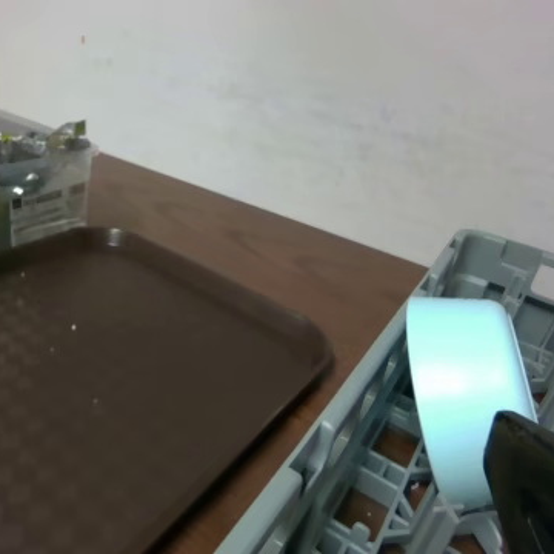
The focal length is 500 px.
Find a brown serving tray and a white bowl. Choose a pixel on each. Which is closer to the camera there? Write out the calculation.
Brown serving tray: pixel (116, 367), depth ≈ 36.8 cm
White bowl: pixel (463, 354), depth ≈ 23.6 cm
Comparison: 23.6 < 36.8
Answer: white bowl
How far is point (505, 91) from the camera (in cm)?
50.4
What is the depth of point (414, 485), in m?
0.302
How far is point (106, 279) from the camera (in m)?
0.473
